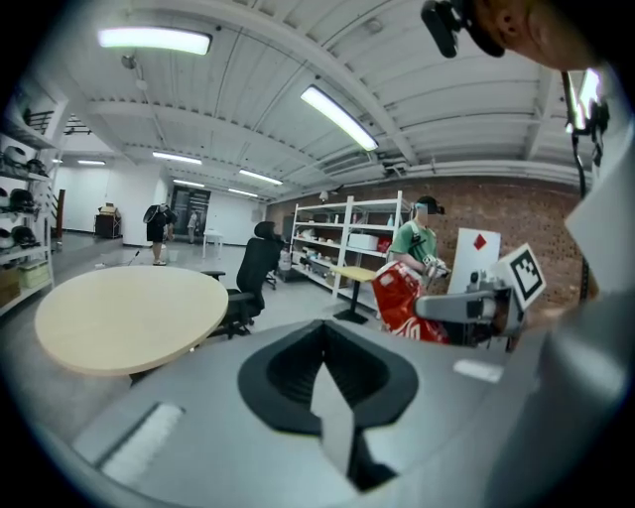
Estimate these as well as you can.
How far away from the viewer does the spot at pixel (289, 220) sit?
Answer: 4.66 m.
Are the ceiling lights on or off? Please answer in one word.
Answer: On
Work out how far the spot at pixel (257, 251) is from the can at (401, 298).
Answer: 1.31 m.
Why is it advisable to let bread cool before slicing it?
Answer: So that the crumb sets and does not become gummy.
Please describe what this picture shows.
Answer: A fisheye view shows a spacious workshop-like room with a round table, a black office chair, white shelving, a brick wall and several people, with a grey device in the foreground.
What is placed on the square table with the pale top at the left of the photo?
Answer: The table at the left is round.
Between the spot at pixel (418, 152) and the can at (401, 298), which is nearer the lens?
Answer: The can at (401, 298).
